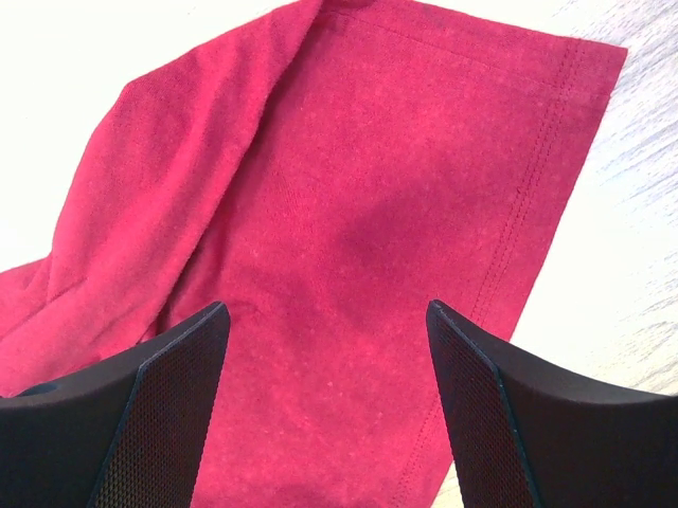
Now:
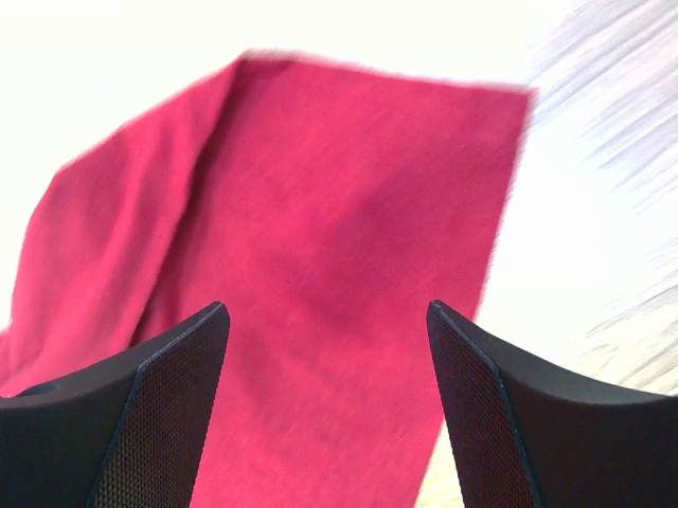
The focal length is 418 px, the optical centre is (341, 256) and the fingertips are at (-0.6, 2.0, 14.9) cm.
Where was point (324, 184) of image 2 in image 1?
[391, 135]
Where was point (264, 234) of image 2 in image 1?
[324, 179]
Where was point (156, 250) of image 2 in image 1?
[216, 183]
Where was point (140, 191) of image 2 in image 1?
[208, 116]
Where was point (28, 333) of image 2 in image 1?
[71, 258]
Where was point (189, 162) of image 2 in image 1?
[262, 91]
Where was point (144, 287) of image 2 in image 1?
[200, 221]
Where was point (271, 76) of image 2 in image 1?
[353, 12]
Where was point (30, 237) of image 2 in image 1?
[91, 150]
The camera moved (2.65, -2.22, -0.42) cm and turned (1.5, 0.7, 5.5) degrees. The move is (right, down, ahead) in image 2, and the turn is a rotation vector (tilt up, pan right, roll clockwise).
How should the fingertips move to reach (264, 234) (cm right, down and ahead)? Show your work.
Same point in image 1: (324, 179)
Lens distortion: small
With the camera's turn undone = (324, 179) rotated by (-1.5, -0.7, -5.5) degrees = (312, 192)
Parallax in x = 312 − 264 = 48 px
Pixels from centre = 312 − 341 = -29 px
Depth = (focal length × move right − pixels from centre × move ahead) ÷ parallax = (418 × 2.65 − (-29) × (-0.42)) ÷ 48 = (1107.7 − 12.18) ÷ 48 = 1095.52 ÷ 48 = 22.8 cm
Right of the camera = (x − centre x) × depth ÷ focal length = (264 − 341) × 22.8 ÷ 418 = -4.2 cm
Down from the camera = (y − centre y) × depth ÷ focal length = (234 − 256) × 22.8 ÷ 418 = -1.2 cm
Offset = (right, down, depth) − fingertips = (-4.2, -1.2, 22.8) − (-0.6, 2.0, 14.9) = (-3.6, -3.2, 7.9) cm
Would the fingertips close on that exact spot? no
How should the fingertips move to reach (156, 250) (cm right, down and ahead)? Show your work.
Same point in image 1: (216, 183)
Lens distortion: small
With the camera's turn undone = (216, 183) rotated by (-1.5, -0.7, -5.5) degrees = (205, 206)
Parallax in x = 205 − 156 = 49 px
Pixels from centre = 205 − 341 = -136 px
Depth = (focal length × move right − pixels from centre × move ahead) ÷ parallax = (418 × 2.65 − (-136) × (-0.42)) ÷ 49 = (1107.7 − 57.12) ÷ 49 = 1050.58 ÷ 49 = 21.4 cm
Right of the camera = (x − centre x) × depth ÷ focal length = (156 − 341) × 21.4 ÷ 418 = -9.5 cm
Down from the camera = (y − centre y) × depth ÷ focal length = (250 − 256) × 21.4 ÷ 418 = -0.3 cm
Offset = (right, down, depth) − fingertips = (-9.5, -0.3, 21.4) − (-0.6, 2.0, 14.9) = (-8.9, -2.3, 6.5) cm
Would the fingertips close on that exact spot? no
